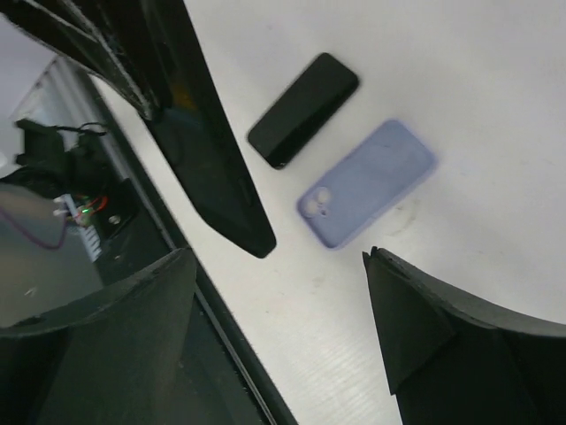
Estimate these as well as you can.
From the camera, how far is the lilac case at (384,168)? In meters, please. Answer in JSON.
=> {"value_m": 0.370}
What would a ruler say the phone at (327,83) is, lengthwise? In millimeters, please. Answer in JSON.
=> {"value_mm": 145}
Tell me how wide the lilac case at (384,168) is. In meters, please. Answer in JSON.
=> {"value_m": 0.075}
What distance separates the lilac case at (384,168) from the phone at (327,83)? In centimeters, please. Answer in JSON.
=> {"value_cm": 12.6}
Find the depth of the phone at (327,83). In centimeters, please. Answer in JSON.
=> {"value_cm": 40.9}
